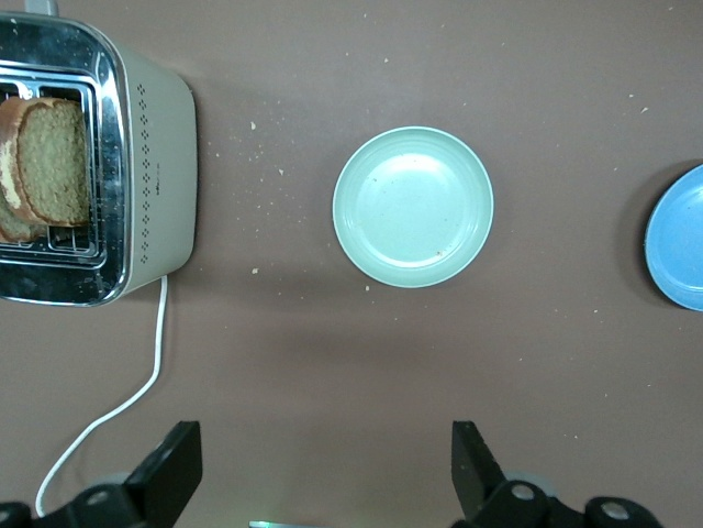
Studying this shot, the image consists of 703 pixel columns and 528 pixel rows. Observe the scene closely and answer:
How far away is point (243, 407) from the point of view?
0.611m

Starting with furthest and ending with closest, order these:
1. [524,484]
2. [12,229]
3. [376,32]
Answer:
[376,32]
[12,229]
[524,484]

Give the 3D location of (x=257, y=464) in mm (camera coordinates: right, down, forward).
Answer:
(-145, 291, 630)

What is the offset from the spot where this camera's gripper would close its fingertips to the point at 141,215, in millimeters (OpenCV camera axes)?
(-193, -113, 238)

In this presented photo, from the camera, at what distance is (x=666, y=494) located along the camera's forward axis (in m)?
0.631

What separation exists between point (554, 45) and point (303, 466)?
2.156 feet

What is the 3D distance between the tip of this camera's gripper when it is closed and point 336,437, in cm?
49.0

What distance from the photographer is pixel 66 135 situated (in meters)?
0.367

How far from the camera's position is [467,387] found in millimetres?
601

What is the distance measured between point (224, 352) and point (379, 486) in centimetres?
30.6

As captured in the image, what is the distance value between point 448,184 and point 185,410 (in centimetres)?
48.6

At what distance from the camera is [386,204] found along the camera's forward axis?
546 millimetres

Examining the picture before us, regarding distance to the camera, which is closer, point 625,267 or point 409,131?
point 409,131

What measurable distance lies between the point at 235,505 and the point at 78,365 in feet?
1.019

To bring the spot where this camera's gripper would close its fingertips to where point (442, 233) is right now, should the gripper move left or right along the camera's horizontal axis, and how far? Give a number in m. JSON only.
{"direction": "right", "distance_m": 0.123}

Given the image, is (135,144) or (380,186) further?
(380,186)

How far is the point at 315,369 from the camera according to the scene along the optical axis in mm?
598

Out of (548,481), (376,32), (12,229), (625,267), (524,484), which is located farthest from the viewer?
(548,481)

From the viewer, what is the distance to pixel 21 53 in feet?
1.138

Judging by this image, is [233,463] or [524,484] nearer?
[524,484]

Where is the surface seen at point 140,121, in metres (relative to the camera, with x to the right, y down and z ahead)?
(-0.197, -0.135, 0.387)

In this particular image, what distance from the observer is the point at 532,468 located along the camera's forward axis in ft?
2.050

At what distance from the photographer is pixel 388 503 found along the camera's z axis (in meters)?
0.641

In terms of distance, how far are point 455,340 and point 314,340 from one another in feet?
0.636

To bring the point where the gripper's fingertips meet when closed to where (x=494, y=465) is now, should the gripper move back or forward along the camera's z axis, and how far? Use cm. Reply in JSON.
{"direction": "back", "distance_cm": 4.6}

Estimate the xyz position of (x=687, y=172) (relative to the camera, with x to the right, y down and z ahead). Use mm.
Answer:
(421, -123, 536)

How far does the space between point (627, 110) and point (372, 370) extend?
466mm
